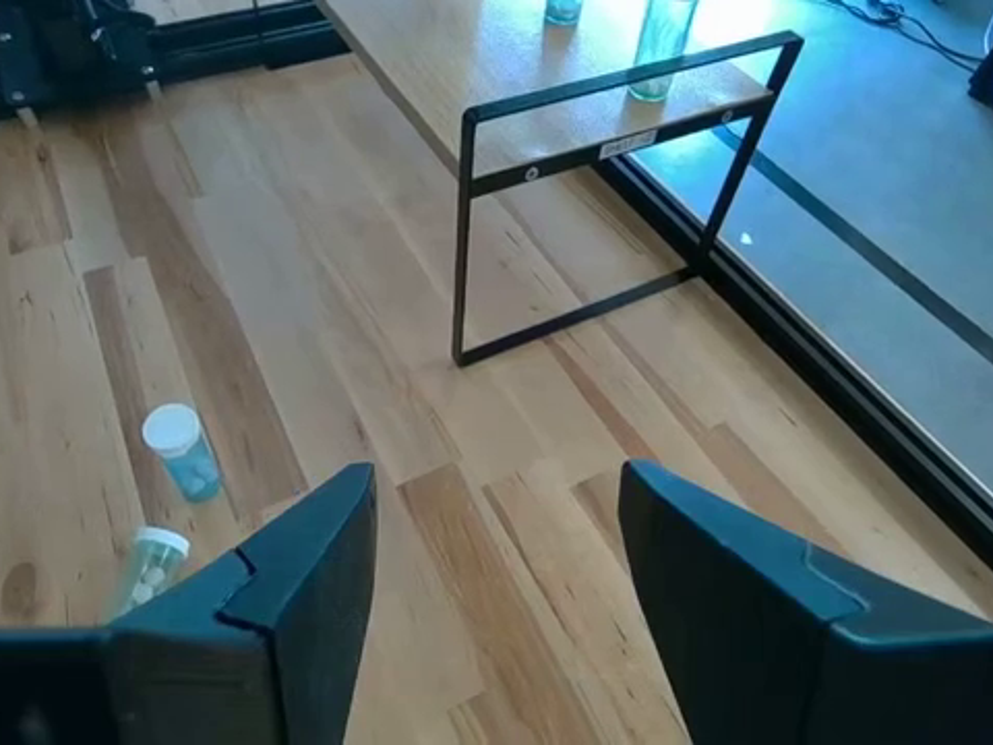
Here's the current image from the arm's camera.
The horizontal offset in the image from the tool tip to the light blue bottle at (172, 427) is 0.15 m to the left.
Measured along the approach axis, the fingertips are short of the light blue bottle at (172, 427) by 0.20 m.
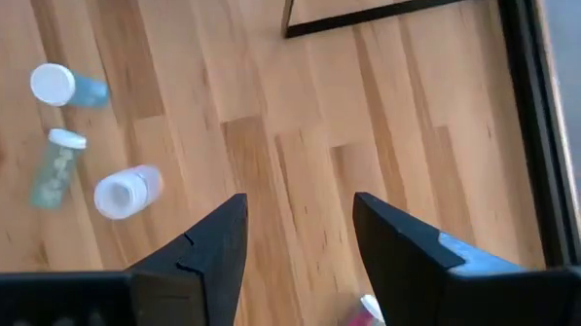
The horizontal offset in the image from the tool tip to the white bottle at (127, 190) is 0.11 m to the left.
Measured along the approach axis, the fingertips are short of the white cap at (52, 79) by 0.12 m.
